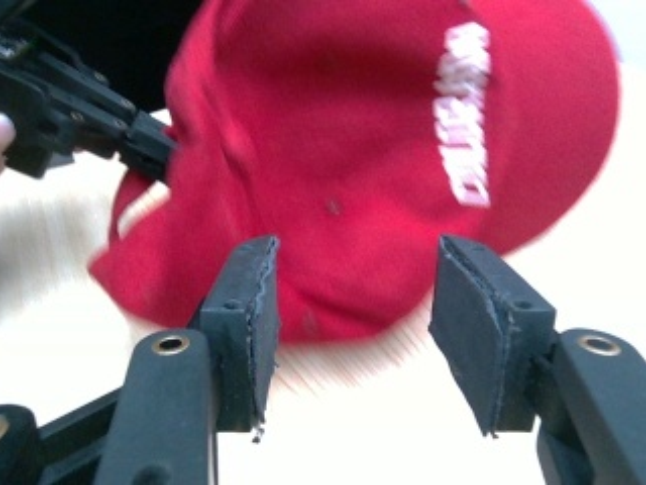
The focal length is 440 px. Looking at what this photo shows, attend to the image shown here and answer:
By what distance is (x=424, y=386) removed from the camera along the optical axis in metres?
0.208

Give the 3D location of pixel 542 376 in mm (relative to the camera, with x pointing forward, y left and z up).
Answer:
(72, -36, -22)

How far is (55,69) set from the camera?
21.3cm

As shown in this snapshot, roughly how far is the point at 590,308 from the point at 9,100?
0.980ft

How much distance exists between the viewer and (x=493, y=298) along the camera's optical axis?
7.7 centimetres

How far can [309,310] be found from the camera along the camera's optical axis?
196 millimetres

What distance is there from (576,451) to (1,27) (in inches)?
10.34

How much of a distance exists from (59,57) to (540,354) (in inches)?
10.12

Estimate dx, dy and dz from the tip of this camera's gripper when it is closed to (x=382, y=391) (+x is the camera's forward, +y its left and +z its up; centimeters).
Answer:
(9.5, -2.0, -6.2)

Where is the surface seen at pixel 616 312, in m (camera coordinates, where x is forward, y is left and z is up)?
(0.237, -0.159, -0.038)

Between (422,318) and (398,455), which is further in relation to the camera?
(422,318)

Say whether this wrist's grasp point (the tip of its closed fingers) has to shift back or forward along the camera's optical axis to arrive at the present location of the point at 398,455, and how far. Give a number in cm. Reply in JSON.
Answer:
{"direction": "forward", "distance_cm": 7.4}

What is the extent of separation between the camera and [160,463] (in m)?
0.047

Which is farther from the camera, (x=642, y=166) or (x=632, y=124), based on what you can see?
(x=632, y=124)

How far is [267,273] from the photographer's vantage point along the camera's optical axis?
8.8cm

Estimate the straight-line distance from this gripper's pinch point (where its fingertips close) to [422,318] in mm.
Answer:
134

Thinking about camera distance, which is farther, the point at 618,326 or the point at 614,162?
the point at 614,162

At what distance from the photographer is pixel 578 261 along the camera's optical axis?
0.862 feet

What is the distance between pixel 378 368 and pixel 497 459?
6.3cm

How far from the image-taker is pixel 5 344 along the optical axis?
22.7 centimetres

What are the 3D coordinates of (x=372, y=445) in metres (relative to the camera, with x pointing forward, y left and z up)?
(0.189, -0.021, -0.088)

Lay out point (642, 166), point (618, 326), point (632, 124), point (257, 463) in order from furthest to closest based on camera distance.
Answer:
point (632, 124)
point (642, 166)
point (618, 326)
point (257, 463)

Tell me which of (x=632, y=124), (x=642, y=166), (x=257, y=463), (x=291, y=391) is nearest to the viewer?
(x=257, y=463)

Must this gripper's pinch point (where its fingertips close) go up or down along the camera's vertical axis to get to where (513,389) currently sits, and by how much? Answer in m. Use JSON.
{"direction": "down", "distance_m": 0.017}

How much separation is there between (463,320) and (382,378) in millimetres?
133

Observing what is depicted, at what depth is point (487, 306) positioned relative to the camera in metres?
0.078

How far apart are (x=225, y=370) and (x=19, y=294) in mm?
238
